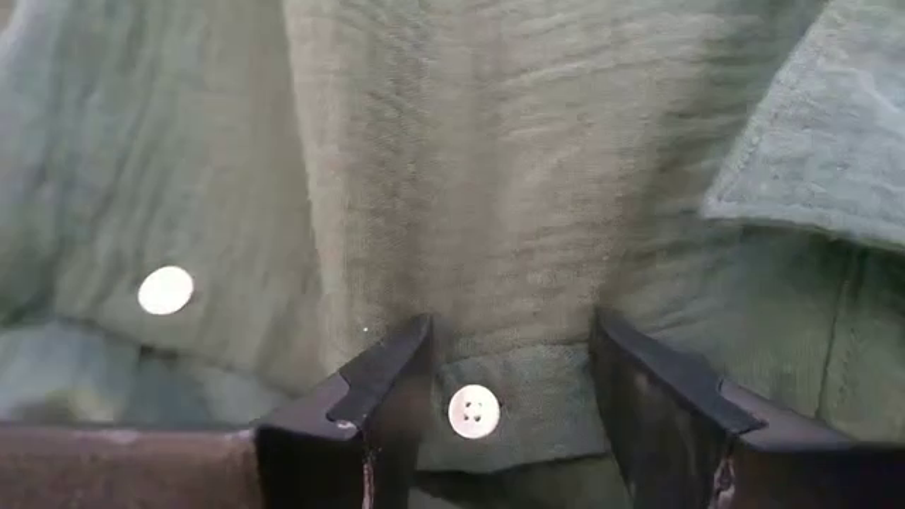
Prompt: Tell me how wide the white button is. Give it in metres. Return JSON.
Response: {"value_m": 0.011}

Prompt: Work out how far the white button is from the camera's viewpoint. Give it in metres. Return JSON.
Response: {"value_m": 0.098}

